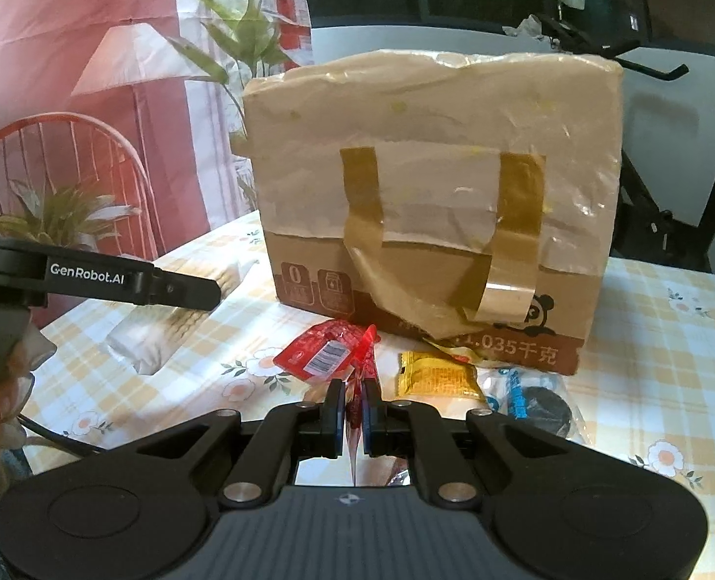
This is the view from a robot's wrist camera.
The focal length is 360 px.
Is point (41, 221) out past 20 cm from the camera? Write 1 for yes and 0 for no.
=> 1
Depth to point (599, 66), please. Round it.
=> 14 cm
Point (203, 372) and point (81, 287): which one is nearer to the camera?
=> point (81, 287)
How far does the camera sit from point (405, 260)? Round it.
=> 26 cm
How far from the camera would you say point (425, 77) is? Round it.
=> 18 cm
What's the distance from my viewpoint to point (135, 220)? Round it.
=> 53 cm
Please give distance of point (599, 66) from point (203, 372). Round it.
=> 35 cm
